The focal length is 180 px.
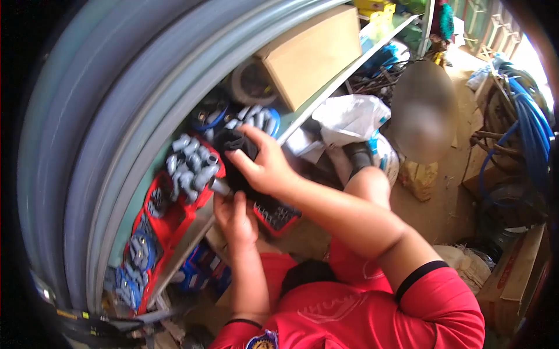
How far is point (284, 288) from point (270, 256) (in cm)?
22.2

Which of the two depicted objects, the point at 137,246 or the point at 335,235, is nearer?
the point at 335,235

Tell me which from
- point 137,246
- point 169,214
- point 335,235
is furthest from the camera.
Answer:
point 169,214

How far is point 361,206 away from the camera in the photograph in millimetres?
290

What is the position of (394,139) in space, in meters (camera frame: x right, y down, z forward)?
(0.684, -0.258, 0.998)

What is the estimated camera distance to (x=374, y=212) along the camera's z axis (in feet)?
0.93

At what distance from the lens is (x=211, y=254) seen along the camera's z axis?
0.89m

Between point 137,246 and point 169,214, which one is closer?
point 137,246

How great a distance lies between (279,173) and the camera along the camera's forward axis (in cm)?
28.2

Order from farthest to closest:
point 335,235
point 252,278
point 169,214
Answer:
1. point 169,214
2. point 252,278
3. point 335,235

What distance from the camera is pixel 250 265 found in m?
0.34

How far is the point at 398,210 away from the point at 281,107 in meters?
1.01

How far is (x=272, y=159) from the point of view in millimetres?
273

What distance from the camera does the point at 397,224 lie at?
0.27 m

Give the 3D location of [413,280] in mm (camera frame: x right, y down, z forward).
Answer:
(197, 161, 197)

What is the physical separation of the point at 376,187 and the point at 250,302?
15.71 inches

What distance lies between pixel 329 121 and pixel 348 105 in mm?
130

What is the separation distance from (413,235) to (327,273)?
13.16 inches

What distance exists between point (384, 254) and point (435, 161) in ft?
3.53

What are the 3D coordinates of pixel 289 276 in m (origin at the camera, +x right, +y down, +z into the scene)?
(0.001, 0.299, 0.491)

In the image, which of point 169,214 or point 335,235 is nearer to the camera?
point 335,235

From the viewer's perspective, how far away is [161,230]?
54.5 cm

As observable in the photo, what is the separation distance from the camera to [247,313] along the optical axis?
0.33m
